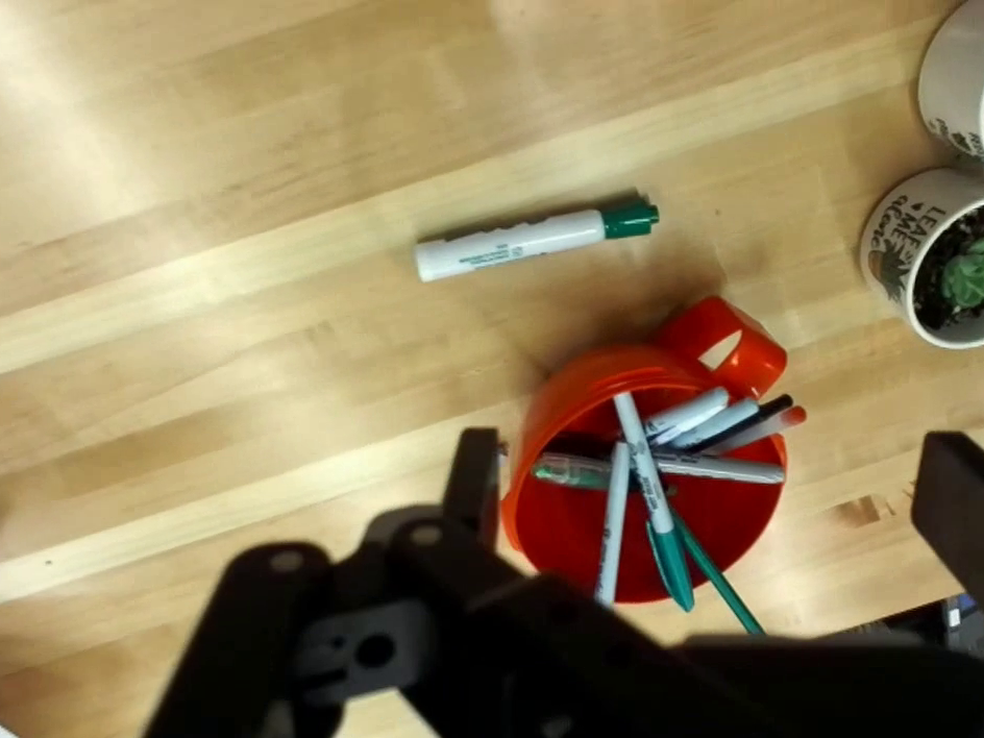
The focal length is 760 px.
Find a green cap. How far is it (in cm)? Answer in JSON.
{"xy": [629, 221], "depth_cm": 36.6}
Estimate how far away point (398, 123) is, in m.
0.346
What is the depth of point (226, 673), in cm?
8.5
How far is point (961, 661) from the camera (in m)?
0.092
